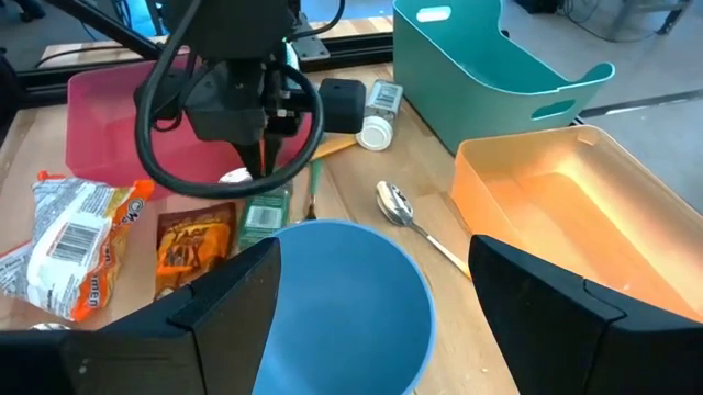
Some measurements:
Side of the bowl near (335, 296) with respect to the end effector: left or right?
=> left
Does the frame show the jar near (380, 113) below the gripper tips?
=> no
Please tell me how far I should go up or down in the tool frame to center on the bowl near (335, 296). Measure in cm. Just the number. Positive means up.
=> -13.7
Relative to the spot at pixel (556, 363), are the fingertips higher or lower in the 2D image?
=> higher
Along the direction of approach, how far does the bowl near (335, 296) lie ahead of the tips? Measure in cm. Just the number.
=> 16.3
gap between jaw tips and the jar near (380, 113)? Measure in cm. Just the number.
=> 36.7
